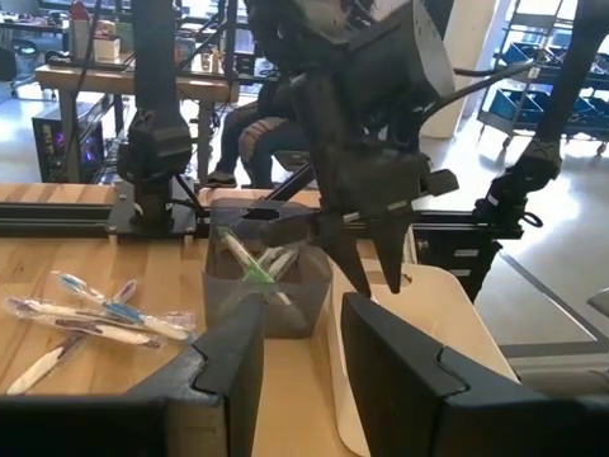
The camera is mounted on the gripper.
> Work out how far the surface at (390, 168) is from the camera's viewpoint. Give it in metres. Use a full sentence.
The picture puts the surface at (390, 168) at a depth of 0.32 m.
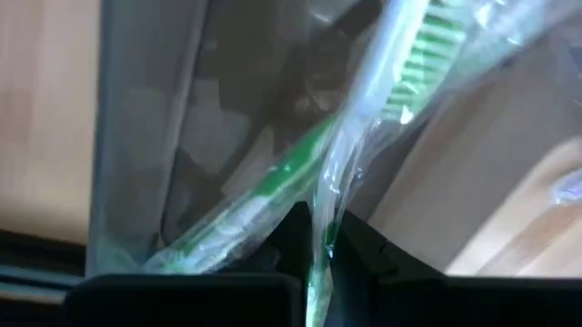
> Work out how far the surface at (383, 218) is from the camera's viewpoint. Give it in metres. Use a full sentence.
The picture puts the surface at (383, 218) at a depth of 0.19 m.
